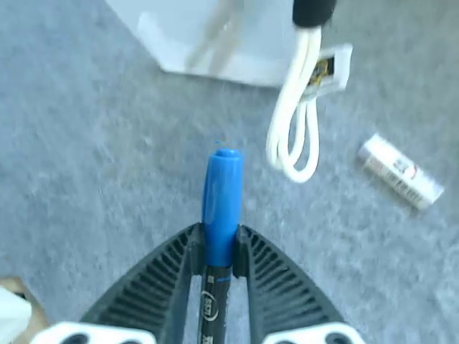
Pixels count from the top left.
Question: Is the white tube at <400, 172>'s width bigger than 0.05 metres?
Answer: no

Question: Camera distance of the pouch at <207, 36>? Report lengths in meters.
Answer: 0.231

